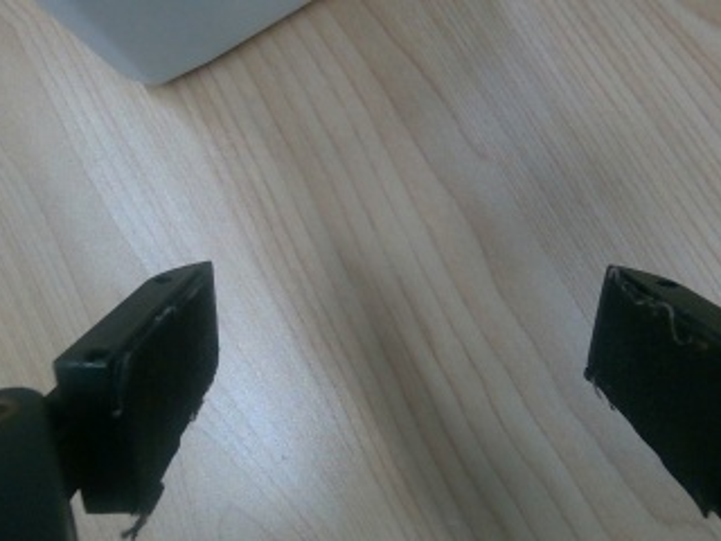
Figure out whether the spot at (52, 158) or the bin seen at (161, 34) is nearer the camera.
The bin seen at (161, 34)
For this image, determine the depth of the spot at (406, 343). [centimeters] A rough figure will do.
16 centimeters
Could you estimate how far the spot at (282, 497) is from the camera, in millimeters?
153 millimeters
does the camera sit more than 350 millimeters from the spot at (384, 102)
No
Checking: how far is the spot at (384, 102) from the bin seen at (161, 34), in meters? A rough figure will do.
0.07 meters
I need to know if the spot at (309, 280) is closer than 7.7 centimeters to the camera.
No
